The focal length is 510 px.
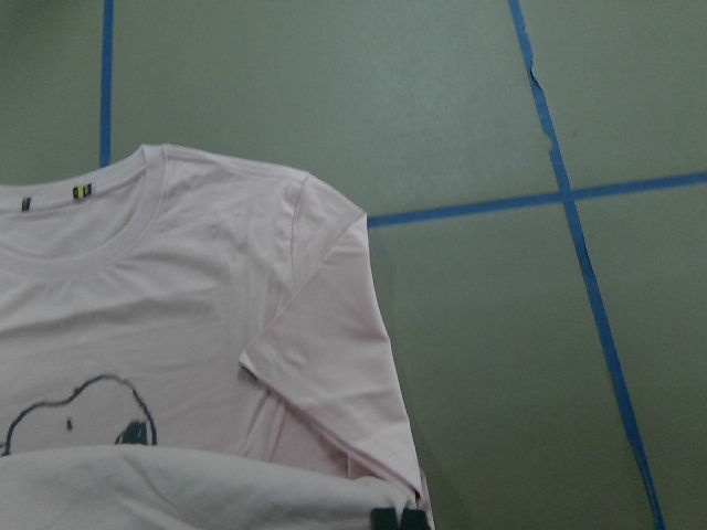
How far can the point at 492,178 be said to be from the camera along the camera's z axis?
0.439 meters

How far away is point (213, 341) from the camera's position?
402 millimetres

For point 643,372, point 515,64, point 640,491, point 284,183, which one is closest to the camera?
point 640,491

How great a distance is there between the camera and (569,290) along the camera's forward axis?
0.406 m

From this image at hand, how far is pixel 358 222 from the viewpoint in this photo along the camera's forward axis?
422mm

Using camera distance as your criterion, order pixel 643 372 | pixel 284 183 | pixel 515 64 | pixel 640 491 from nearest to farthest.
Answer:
pixel 640 491 → pixel 643 372 → pixel 284 183 → pixel 515 64

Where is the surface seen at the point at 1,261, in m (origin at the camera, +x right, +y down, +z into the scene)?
(-0.298, -0.002, 0.430)

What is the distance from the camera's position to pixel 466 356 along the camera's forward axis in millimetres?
392

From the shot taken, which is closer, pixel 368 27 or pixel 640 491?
pixel 640 491

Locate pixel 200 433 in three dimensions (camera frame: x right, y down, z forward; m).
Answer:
(-0.115, 0.127, 0.380)

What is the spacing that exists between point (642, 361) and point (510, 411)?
108 mm

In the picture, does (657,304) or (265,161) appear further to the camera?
(265,161)

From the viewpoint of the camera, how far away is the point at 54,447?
0.381 m

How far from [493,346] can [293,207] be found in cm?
19.8

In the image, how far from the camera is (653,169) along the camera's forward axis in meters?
0.436

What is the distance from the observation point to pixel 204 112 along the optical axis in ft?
1.544

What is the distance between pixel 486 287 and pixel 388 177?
12.6 centimetres

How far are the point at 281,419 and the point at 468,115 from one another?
1.001ft

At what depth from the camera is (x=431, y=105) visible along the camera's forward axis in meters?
0.464

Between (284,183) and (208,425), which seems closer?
(208,425)

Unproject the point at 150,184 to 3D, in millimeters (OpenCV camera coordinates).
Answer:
(-179, -69, 448)

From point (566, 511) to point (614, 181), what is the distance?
266 millimetres

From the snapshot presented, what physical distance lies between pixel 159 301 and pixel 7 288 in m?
0.130
